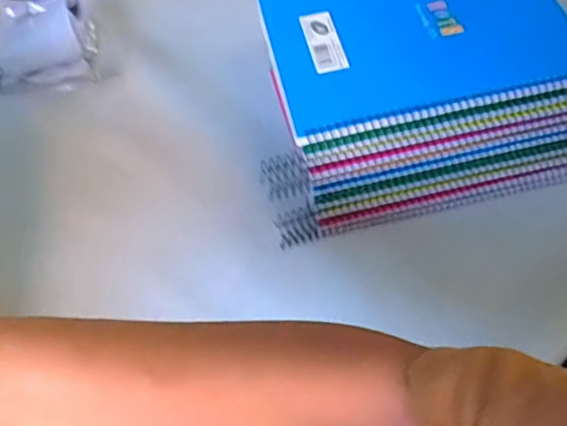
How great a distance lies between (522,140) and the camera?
48.1cm

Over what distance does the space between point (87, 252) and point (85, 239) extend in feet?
0.04

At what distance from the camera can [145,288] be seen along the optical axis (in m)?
0.53

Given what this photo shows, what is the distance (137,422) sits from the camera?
248 millimetres

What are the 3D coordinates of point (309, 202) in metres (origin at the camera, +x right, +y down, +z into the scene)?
(0.021, -0.009, 0.485)

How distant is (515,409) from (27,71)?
0.60 meters

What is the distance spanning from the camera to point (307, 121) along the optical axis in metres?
0.44

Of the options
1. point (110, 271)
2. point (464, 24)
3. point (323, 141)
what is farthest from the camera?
point (110, 271)

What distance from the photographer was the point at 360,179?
1.566 ft

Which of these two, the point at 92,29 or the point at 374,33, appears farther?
the point at 92,29

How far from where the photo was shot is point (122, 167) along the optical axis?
1.880 ft

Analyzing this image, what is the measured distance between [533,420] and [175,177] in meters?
0.41

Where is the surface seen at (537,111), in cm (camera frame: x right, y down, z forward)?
(20.1, -8.1, 46.0)

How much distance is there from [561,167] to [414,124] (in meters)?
0.16

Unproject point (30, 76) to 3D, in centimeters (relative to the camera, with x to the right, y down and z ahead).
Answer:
(-27.5, -14.8, 64.8)

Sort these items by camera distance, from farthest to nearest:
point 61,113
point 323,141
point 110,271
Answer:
point 61,113
point 110,271
point 323,141

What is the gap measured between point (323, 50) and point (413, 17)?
87mm

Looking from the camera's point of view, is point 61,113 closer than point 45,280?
No

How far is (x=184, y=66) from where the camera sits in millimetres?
660

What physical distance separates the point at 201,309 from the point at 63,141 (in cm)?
22.2

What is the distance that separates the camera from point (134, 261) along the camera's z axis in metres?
0.54

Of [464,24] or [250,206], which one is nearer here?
[464,24]

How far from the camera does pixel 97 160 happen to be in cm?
57.6
